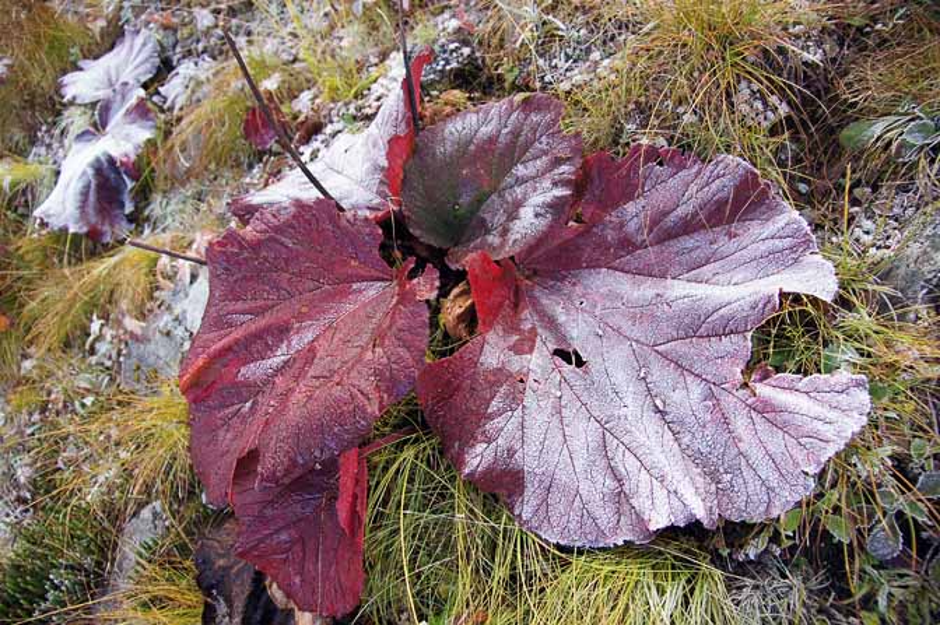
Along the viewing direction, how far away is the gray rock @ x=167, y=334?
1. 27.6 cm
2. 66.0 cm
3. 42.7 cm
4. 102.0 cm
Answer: 2.
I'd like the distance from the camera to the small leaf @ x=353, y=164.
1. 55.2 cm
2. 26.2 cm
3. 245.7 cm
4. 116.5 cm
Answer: 1.
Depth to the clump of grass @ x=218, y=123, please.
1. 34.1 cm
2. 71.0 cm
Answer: 2.
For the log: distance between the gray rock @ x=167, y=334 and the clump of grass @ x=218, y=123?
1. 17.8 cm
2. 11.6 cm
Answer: 1.
